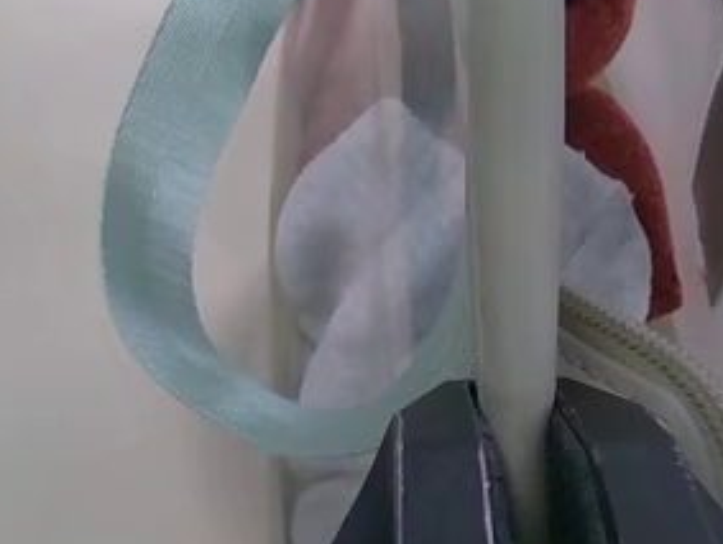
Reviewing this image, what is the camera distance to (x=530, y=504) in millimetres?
79

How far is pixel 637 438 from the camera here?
0.07 m

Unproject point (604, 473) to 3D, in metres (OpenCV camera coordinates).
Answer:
(0.017, 0.014, 0.070)

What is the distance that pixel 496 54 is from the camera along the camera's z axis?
8.8 centimetres

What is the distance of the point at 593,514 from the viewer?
68 millimetres

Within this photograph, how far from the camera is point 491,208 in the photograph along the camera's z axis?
87mm

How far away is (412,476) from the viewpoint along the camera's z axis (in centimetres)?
7.2

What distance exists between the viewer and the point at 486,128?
0.287 feet

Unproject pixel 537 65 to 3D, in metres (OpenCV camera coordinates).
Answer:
(0.015, -0.018, 0.088)

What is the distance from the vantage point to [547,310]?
84 millimetres

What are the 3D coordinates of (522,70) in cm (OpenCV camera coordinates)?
(1.4, -1.7, 8.7)

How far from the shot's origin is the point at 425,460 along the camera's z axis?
73 mm
